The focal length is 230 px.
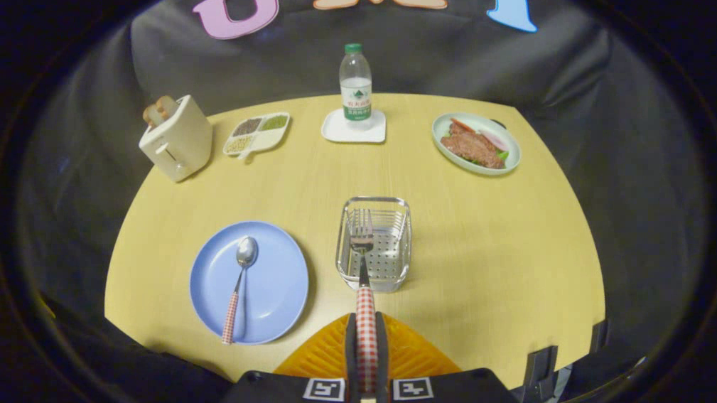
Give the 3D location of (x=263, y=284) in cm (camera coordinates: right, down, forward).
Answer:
(-14.0, 13.4, 29.7)

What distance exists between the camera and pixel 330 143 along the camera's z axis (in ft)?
1.584

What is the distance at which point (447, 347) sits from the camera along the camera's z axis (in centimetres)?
22.6

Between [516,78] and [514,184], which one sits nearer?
[514,184]

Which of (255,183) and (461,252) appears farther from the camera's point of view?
(255,183)

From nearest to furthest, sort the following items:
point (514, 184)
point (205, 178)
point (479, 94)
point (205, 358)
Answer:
point (205, 358) → point (514, 184) → point (205, 178) → point (479, 94)

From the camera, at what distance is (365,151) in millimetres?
460

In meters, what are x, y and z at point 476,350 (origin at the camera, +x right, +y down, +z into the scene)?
(0.157, 0.222, 0.218)

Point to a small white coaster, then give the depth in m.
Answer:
(349,134), 0.482 m

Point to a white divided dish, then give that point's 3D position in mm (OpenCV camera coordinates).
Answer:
(257, 133), at (-238, -188, 496)

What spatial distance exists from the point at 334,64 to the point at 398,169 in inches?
17.70

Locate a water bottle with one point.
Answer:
(355, 84)

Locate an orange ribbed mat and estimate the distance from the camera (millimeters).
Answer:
(406, 354), 81 millimeters

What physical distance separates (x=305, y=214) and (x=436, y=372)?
1.105 ft

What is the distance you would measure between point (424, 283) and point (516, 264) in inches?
6.34

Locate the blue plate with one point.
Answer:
[250,283]

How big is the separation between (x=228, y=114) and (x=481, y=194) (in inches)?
30.29

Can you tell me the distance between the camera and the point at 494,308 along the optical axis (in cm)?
25.4

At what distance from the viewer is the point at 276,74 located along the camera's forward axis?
1.950ft

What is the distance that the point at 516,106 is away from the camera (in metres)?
0.581

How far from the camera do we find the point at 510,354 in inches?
7.97

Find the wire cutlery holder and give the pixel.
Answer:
[381,244]

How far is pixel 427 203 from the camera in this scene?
14.70 inches
